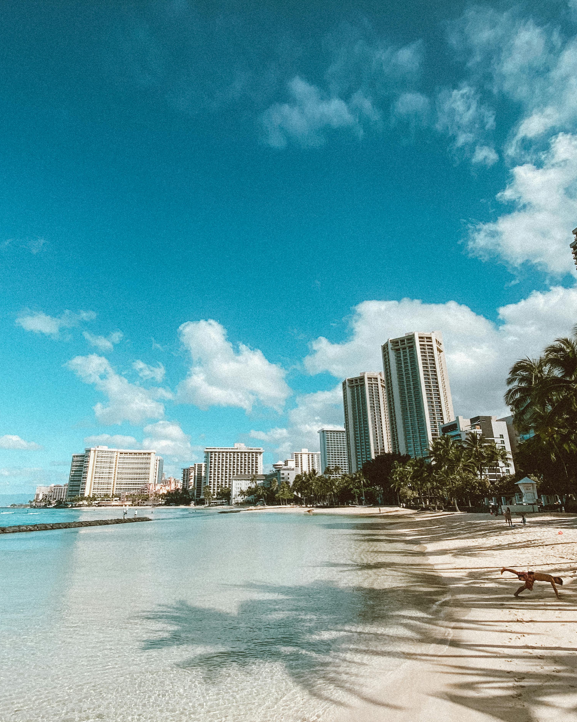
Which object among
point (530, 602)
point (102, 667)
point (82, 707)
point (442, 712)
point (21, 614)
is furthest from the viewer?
point (21, 614)

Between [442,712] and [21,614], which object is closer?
[442,712]

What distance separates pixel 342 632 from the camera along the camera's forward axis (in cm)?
1108

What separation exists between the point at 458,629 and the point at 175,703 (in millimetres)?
6784

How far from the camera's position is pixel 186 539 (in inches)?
1767

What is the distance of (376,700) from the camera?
7.16 meters

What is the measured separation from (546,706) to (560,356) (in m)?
27.7

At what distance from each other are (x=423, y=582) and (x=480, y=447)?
177 ft

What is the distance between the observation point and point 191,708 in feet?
24.5

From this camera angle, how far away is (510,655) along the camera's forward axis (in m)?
8.18

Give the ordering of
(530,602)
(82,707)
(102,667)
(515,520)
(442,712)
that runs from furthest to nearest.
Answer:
(515,520) > (530,602) > (102,667) > (82,707) > (442,712)

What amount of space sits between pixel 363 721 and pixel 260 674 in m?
3.02

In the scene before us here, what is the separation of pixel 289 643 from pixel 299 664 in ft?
4.87

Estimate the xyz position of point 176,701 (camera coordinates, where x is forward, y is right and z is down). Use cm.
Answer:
(775, -210, 636)

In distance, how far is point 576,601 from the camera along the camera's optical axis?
1104 cm

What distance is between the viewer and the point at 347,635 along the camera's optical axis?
1073cm

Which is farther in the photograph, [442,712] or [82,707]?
[82,707]

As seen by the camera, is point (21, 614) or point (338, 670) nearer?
point (338, 670)

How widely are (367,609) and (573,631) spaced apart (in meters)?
6.02

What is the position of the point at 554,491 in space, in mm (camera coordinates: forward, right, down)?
(43524, 27447, 13616)

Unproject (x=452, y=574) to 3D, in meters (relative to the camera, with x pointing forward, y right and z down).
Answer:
(17.70, 6.90, 9.03)

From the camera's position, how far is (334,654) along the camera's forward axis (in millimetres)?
9607

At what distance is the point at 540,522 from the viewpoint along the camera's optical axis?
30704 millimetres
